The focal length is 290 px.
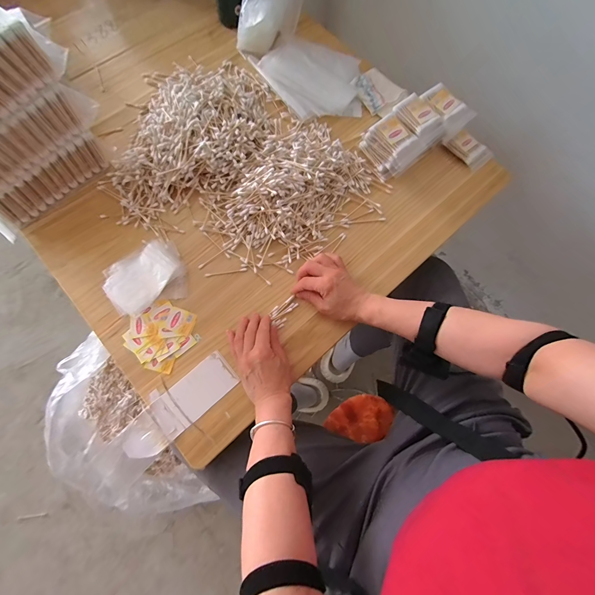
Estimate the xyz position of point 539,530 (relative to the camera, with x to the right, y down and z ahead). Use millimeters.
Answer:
(152, 146, 183)

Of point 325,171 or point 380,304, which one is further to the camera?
point 325,171

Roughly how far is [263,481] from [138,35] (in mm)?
873

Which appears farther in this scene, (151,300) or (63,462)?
(63,462)

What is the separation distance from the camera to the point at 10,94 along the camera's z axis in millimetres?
383

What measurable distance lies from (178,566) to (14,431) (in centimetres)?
64.8

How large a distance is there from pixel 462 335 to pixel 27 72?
2.142 feet

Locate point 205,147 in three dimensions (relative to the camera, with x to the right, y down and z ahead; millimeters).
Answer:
(-153, -248, 483)

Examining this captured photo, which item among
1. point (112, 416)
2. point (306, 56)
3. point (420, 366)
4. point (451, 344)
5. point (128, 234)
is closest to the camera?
point (451, 344)

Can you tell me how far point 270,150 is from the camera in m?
0.516

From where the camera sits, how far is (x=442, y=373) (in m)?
0.403

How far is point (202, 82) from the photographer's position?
0.547 meters

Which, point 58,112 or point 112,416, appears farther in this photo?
point 112,416

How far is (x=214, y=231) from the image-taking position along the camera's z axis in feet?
1.654

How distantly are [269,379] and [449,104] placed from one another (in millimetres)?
536

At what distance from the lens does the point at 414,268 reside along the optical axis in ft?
1.617

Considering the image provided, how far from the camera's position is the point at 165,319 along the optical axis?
45.4cm

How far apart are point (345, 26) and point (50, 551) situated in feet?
5.034

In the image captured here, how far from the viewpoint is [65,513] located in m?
0.794

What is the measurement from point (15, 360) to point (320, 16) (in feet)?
4.308

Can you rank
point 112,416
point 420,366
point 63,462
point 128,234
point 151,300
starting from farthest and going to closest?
point 112,416 > point 63,462 > point 128,234 > point 151,300 > point 420,366

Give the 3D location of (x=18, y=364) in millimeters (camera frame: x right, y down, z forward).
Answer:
(-877, 211, 917)

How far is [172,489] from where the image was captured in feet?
2.262
